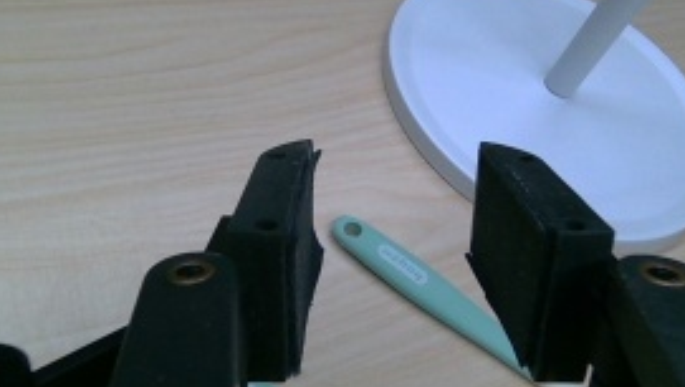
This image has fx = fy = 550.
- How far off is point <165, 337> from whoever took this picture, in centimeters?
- 6.3 centimeters
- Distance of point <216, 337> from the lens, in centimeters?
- 6.3 centimeters
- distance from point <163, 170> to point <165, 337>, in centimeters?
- 18.9 centimeters
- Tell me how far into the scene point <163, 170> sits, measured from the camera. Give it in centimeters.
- 24.1 centimeters
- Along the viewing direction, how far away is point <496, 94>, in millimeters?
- 302 millimeters
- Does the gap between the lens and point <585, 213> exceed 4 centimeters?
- yes
